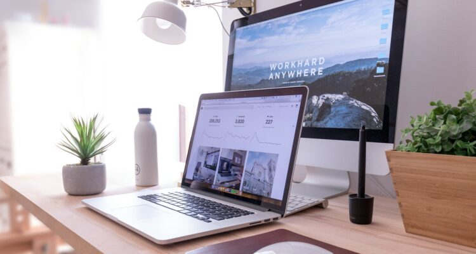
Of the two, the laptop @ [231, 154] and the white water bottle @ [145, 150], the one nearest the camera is the laptop.
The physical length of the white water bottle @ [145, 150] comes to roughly 0.2 meters.
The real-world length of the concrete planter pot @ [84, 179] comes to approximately 0.1 meters.
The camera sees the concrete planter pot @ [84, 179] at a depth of 1.3 meters.
